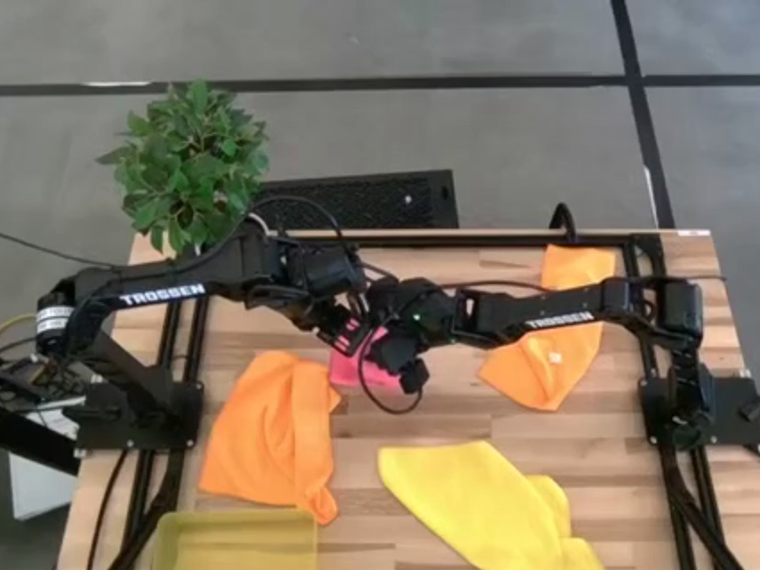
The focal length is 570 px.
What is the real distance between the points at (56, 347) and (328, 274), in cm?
32.6
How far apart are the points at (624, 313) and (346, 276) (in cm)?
34.8
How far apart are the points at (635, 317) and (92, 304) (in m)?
0.64
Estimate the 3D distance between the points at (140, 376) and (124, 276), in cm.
25.5
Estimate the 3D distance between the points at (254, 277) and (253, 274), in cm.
0.5
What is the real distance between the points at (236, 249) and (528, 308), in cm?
38.7
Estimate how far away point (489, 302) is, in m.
0.82
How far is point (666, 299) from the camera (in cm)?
71.7
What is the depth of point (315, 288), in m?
0.71
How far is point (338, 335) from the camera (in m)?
0.81
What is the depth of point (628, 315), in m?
0.71
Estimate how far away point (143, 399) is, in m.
0.88
